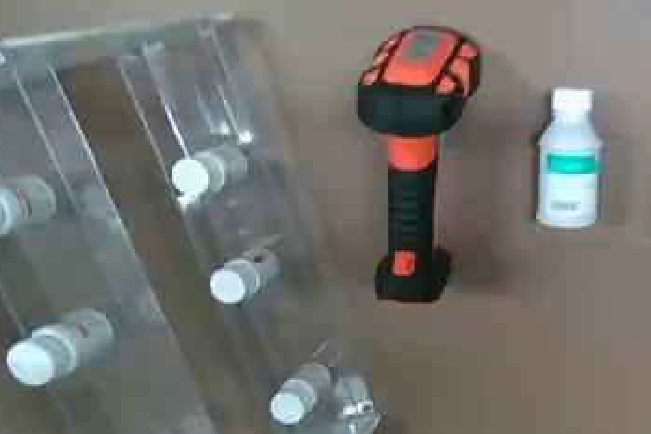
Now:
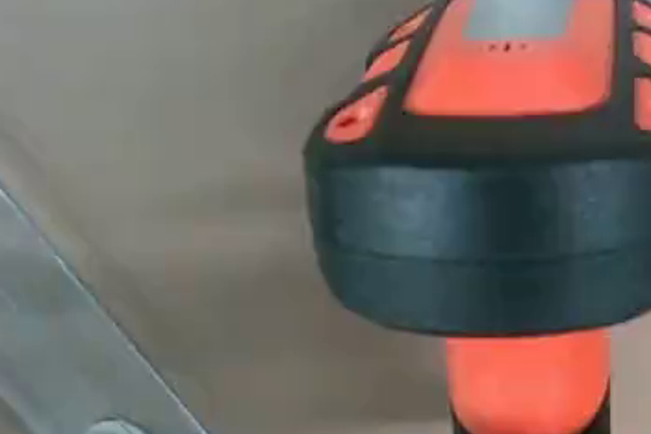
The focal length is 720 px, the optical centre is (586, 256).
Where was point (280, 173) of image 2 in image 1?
[442, 232]
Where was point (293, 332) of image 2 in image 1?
[428, 320]
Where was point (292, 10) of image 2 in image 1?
[466, 157]
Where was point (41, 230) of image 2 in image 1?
[316, 249]
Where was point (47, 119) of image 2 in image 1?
[340, 194]
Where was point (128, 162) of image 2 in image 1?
[371, 219]
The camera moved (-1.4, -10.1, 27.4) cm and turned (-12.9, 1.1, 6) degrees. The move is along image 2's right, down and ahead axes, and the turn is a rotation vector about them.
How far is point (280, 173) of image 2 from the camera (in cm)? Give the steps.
Match in image 1: (442, 232)
Lens distortion: small
Corrected for the turn = (442, 232) rotated by (12.9, -1.1, -6) degrees = (412, 82)
Disparity in x = 412 − 280 = 132 px
Pixels from centre = 412 − 586 = -174 px
Depth = (focal length × move right − pixels from centre × move ahead) ÷ disparity = (720 × (-1.4) − (-174) × 27.4) ÷ 132 = (-1008 − (-4767.6)) ÷ 132 = 3759.6 ÷ 132 = 28.5 cm
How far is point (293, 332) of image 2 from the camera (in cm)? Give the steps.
Match in image 1: (428, 320)
Lens distortion: small
Corrected for the turn = (428, 320) rotated by (12.9, -1.1, -6) degrees = (412, 174)
Disparity in y = 174 − 332 = -158 px
Pixels from centre = 174 − 256 = -82 px
Depth = (focal length × move down − pixels from centre × move ahead) ÷ disparity = (720 × (-10.1) − (-82) × 27.4) ÷ (-158) = (-7272 − (-2246.8)) ÷ (-158) = -5025.2 ÷ (-158) = 31.8 cm
